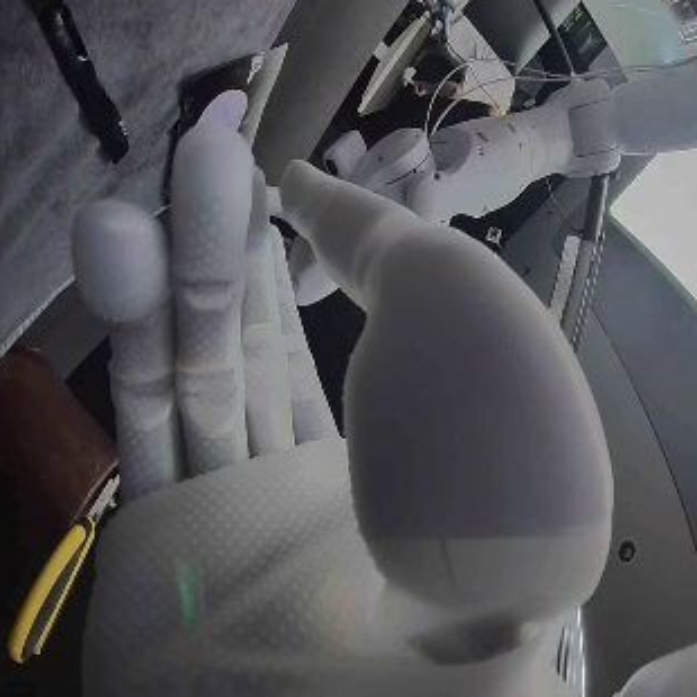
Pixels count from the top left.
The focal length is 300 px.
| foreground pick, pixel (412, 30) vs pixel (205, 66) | pixel (205, 66) |
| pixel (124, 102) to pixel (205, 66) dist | 3 inches |
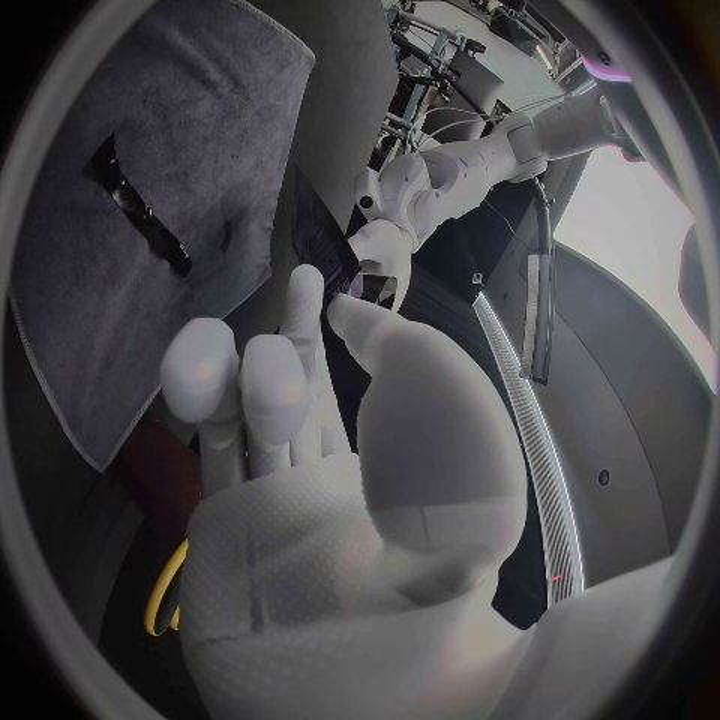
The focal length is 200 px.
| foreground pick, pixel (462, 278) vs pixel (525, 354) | pixel (525, 354) |
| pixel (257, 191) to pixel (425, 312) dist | 62 inches |
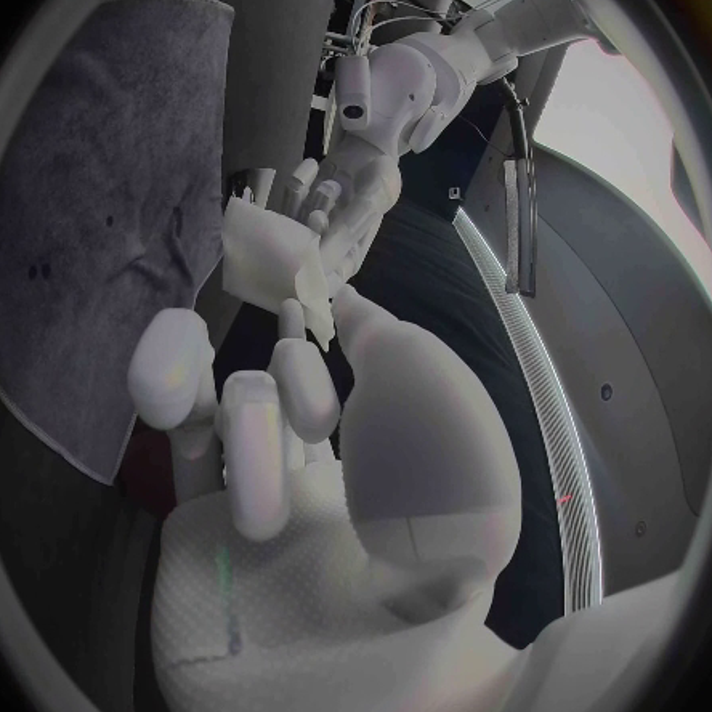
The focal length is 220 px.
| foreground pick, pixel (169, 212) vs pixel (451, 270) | pixel (169, 212) |
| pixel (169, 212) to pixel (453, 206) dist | 110 inches |
